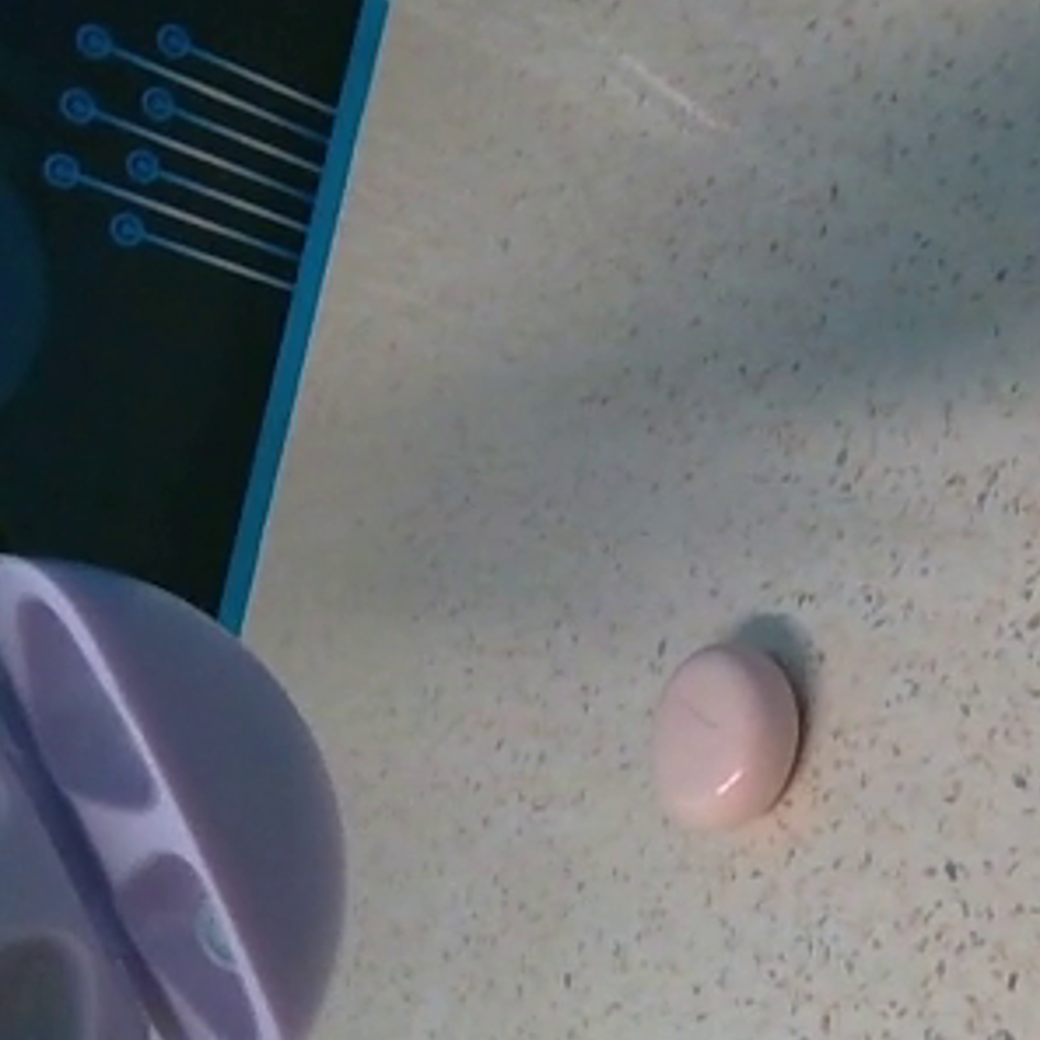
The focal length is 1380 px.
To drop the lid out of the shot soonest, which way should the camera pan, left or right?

right

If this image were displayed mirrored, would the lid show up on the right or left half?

right

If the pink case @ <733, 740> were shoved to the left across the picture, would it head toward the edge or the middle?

the middle

